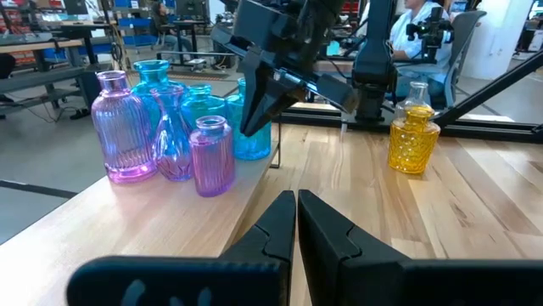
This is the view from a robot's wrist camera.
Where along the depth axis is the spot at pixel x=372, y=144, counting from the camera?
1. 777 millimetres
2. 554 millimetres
2. 554 millimetres
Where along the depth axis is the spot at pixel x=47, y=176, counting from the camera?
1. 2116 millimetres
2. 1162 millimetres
1. 2116 millimetres
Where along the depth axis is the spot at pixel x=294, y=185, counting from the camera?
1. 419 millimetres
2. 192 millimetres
1. 419 millimetres
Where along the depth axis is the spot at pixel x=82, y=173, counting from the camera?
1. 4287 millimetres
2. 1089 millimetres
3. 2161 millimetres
3. 2161 millimetres
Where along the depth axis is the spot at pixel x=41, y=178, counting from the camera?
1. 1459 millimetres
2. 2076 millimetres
2. 2076 millimetres
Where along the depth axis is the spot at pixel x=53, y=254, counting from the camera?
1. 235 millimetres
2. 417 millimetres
1. 235 millimetres
